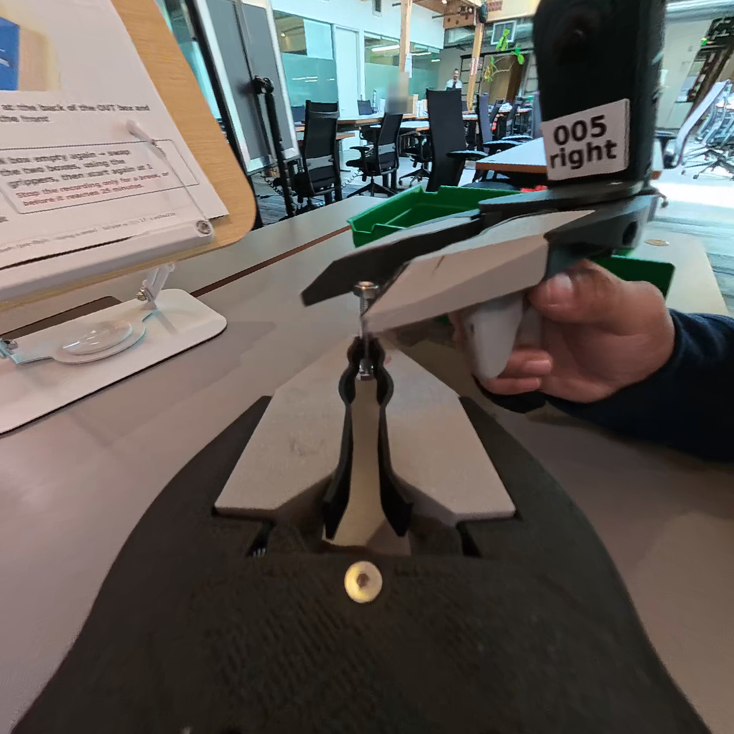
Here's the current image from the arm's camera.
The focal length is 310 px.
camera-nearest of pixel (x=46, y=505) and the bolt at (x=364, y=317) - The bolt at (x=364, y=317).
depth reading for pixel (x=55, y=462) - 8.9 inches.
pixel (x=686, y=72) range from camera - 195.2 inches.
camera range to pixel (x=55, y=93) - 8.7 inches.
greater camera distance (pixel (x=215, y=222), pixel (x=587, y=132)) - Pixel (x=215, y=222).
